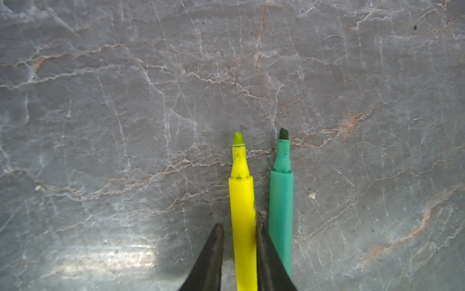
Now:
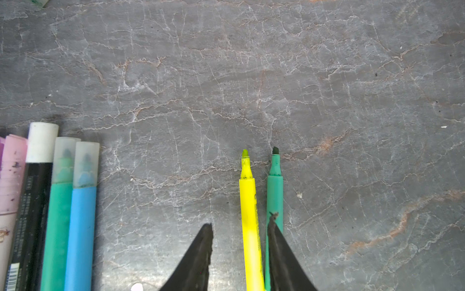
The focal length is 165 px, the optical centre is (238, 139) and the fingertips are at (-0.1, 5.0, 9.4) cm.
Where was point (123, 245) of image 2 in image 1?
out of view
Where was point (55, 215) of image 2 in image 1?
out of view
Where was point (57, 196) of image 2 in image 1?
out of view
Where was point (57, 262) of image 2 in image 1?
out of view
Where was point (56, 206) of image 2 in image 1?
out of view
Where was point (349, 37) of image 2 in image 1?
out of view
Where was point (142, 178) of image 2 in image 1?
[60, 184]
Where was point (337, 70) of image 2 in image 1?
[369, 17]
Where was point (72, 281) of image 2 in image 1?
out of view
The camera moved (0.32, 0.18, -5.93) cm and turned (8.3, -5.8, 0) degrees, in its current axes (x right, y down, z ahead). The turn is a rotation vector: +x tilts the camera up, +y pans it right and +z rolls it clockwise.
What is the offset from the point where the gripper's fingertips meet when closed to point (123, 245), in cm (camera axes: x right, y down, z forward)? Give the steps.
In image 1: out of view, so can't triangulate
Estimated depth: about 14.2 cm
Right of the camera: about -10.0 cm
Down from the camera: about 8.6 cm
Offset = (right, down, depth) - fingertips = (-10.0, 8.6, 14.2) - (-0.1, 5.0, 9.4) = (-9.9, 3.6, 4.8) cm
If I closed now, would that point be between the fingertips? no
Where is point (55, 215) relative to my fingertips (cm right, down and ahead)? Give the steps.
In image 1: out of view, so can't triangulate
Estimated depth: about 13.0 cm
Right of the camera: about -14.5 cm
Down from the camera: about 5.6 cm
Offset = (right, down, depth) - fingertips = (-14.5, 5.6, 13.0) - (-0.1, 5.0, 9.4) = (-14.4, 0.6, 3.6) cm
If I closed now, would that point be between the fingertips? no
